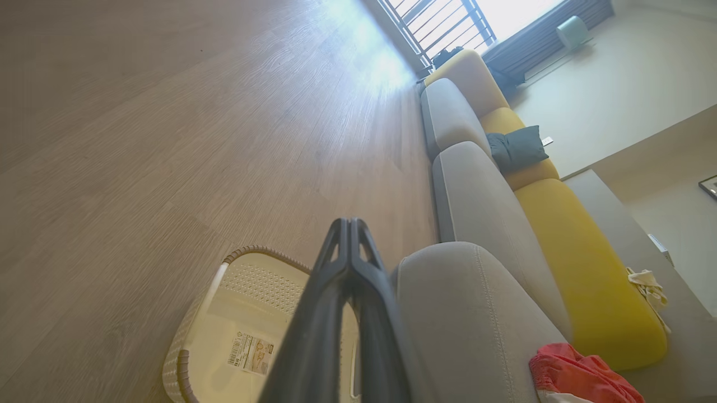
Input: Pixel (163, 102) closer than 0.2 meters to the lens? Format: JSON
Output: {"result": false}
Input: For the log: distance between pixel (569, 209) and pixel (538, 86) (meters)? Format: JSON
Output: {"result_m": 1.82}
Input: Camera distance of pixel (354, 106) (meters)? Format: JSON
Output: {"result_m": 1.38}
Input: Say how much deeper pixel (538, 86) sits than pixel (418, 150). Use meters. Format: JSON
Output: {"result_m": 0.91}
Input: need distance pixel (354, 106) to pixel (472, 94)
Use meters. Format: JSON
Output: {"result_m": 1.65}
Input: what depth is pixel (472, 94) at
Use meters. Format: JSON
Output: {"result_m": 2.53}
